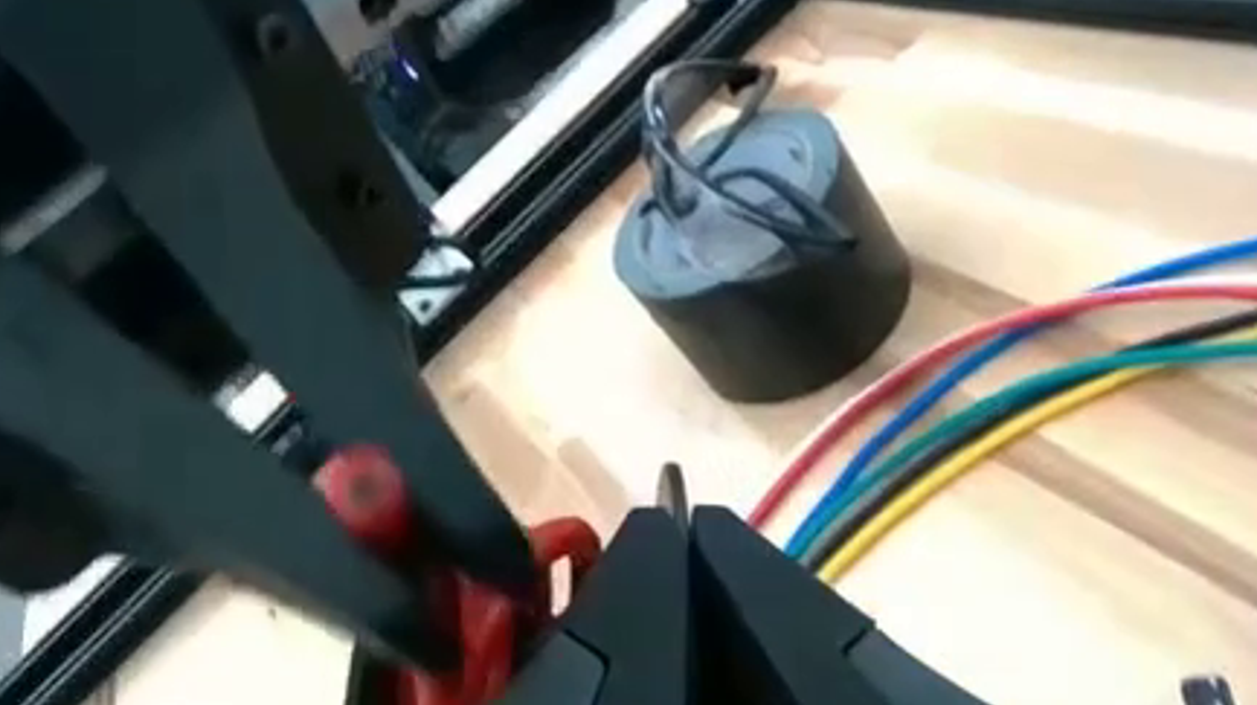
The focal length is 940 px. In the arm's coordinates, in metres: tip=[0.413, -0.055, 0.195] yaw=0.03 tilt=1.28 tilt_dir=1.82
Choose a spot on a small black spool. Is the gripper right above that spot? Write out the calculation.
Small black spool: pixel (773, 308)
Where the gripper would land: (690, 537)
Offset right in the picture: about -0.032 m, after correcting for the viewing angle (in raw pixels, the point is right of the landing spot)
Offset up in the picture: about 0.215 m
Picture right, in the arm's axes = (cos(yaw), sin(yaw)) = (cos(0.03), sin(0.03)) = (1.000, 0.030)
Picture up, in the arm's axes = (-sin(yaw), cos(yaw)) = (-0.030, 1.000)
Move = offset right * picture right + offset up * picture up = -0.032 * (1.000, 0.030) + 0.215 * (-0.030, 1.000) = (-0.038, 0.214) m
New position = tip + move = (0.413, -0.055) + (-0.038, 0.214) = (0.375, 0.159) m
Distance to move = sqrt((-0.038)^2 + 0.214^2) = 0.217 m
Lined up (within 0.02 m)? 0.217 >= 0.02, so no
